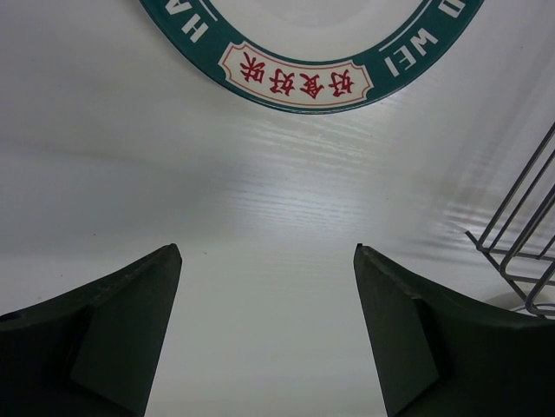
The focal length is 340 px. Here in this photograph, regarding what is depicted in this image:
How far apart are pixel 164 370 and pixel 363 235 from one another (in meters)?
0.18

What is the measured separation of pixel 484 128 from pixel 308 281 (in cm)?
15.7

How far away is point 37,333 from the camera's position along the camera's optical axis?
6.1 centimetres

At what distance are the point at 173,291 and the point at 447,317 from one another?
106mm

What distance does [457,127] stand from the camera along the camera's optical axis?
0.705ft

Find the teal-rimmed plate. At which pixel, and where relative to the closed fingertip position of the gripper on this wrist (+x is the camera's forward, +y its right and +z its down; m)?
(300,65), offset (0.017, 0.016, -0.089)

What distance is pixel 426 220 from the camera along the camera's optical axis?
0.25 meters

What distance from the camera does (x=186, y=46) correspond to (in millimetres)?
141

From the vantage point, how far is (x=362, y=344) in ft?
0.98

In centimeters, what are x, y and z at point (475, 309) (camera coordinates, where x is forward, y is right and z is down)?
(7.6, 4.4, 2.3)

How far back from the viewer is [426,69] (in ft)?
0.56

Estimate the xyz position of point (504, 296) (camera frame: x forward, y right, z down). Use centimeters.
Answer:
(31.8, 21.1, 8.3)

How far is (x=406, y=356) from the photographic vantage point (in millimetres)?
89

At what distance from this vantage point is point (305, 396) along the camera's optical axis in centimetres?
31.5

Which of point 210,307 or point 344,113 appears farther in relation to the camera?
point 210,307

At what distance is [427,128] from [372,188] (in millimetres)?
50

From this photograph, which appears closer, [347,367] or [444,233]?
[444,233]

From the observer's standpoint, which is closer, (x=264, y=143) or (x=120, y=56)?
(x=120, y=56)
